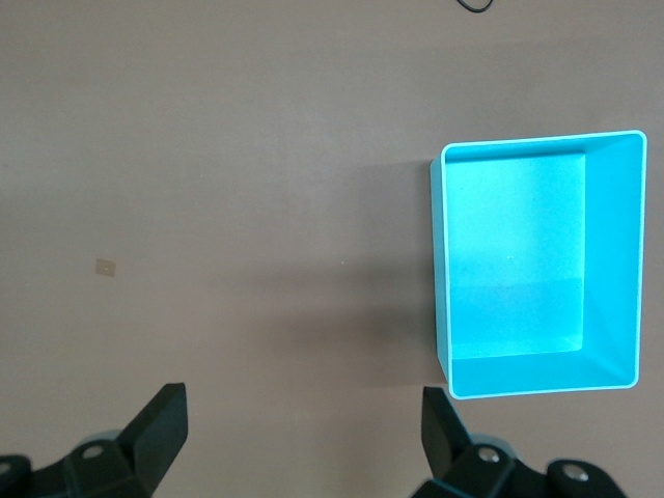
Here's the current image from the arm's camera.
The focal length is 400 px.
Seen from the camera, point (487, 197) lies at a depth of 57.2 centimeters.
The Euclidean distance from point (459, 315) to point (482, 134) measures 26.4 centimeters.
From the lens, point (482, 134) is about 56.1 centimeters away.
